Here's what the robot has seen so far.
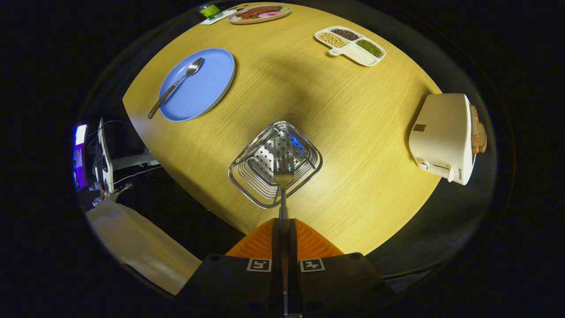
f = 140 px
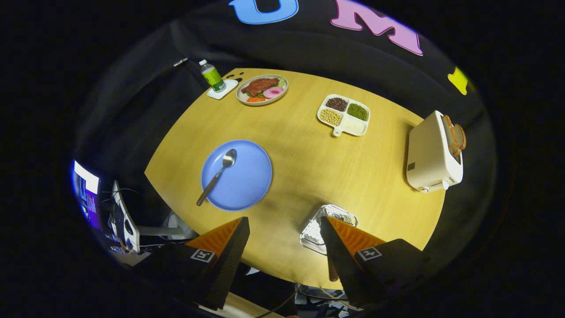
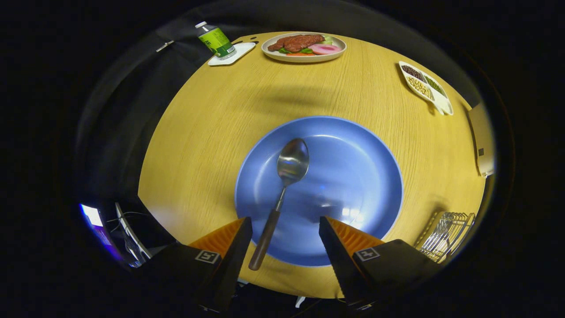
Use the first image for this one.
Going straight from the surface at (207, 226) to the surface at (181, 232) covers 6.1 cm.
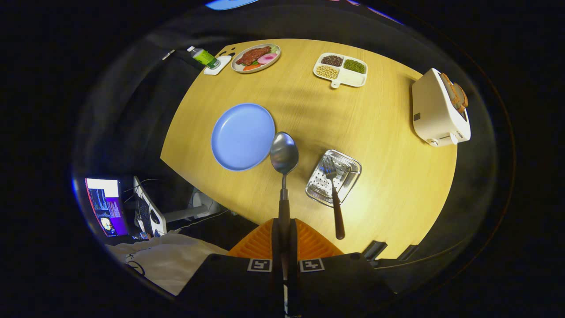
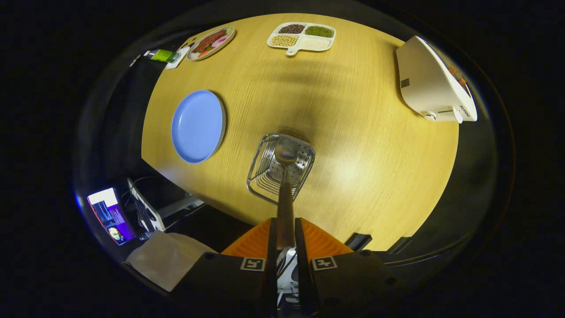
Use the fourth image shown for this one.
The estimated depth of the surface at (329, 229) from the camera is 30.9 cm.
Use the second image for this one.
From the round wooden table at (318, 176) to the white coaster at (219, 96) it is 54.0 cm.
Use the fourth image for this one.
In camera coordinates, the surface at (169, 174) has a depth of 88.9 cm.
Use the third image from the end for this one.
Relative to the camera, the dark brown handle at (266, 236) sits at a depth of 14.2 cm.
